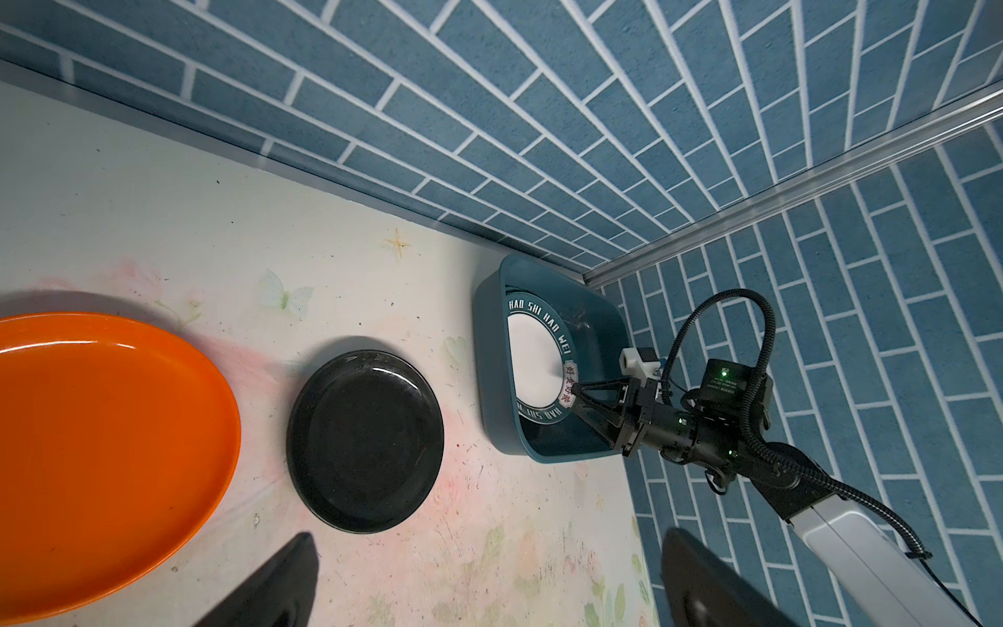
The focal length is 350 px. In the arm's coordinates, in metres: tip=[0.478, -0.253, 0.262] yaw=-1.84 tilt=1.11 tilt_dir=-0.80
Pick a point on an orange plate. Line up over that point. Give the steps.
Orange plate: at (120, 419)
Spot straight below the gripper: (244, 516)
Error right in the image ≈ -0.081 m
Error up in the image ≈ 0.053 m
Image right, in the arm's axes = (cos(yaw), sin(yaw)) = (cos(-1.84), sin(-1.84)) = (-0.266, -0.964)
Image up, in the arm's axes = (-sin(yaw), cos(yaw)) = (0.964, -0.266)
Move = error right × image right + error up × image up = -0.081 × (-0.266, -0.964) + 0.053 × (0.964, -0.266) = (0.073, 0.064) m
Goal = tip + move = (0.478, -0.253) + (0.073, 0.064) = (0.551, -0.189) m
Length of the move = √(0.073² + 0.064²) = 0.097 m
Lined up already (within 0.02 m)? 0.097 ≥ 0.02, so no
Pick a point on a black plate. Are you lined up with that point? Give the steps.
Black plate: at (363, 438)
Spot straight below the gripper: (244, 516)
Error right in the image ≈ 0.079 m
Error up in the image ≈ 0.059 m
Image right, in the arm's axes = (cos(yaw), sin(yaw)) = (cos(-1.84), sin(-1.84)) = (-0.266, -0.964)
Image up, in the arm's axes = (-sin(yaw), cos(yaw)) = (0.964, -0.266)
Move = error right × image right + error up × image up = 0.079 × (-0.266, -0.964) + 0.059 × (0.964, -0.266) = (0.036, -0.092) m
Goal = tip + move = (0.478, -0.253) + (0.036, -0.092) = (0.514, -0.345) m
Length of the move = √(0.036² + (-0.092)²) = 0.099 m
Lined up (within 0.02 m)? 0.099 ≥ 0.02, so no
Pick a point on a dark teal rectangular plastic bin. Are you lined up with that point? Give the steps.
Dark teal rectangular plastic bin: at (510, 429)
Spot straight below the gripper: (244, 516)
Error right in the image ≈ 0.218 m
Error up in the image ≈ 0.076 m
Image right, in the arm's axes = (cos(yaw), sin(yaw)) = (cos(-1.84), sin(-1.84)) = (-0.266, -0.964)
Image up, in the arm's axes = (-sin(yaw), cos(yaw)) = (0.964, -0.266)
Move = error right × image right + error up × image up = 0.218 × (-0.266, -0.964) + 0.076 × (0.964, -0.266) = (0.015, -0.230) m
Goal = tip + move = (0.478, -0.253) + (0.015, -0.230) = (0.493, -0.483) m
Length of the move = √(0.015² + (-0.230)²) = 0.230 m
Lined up (within 0.02 m)? 0.230 ≥ 0.02, so no
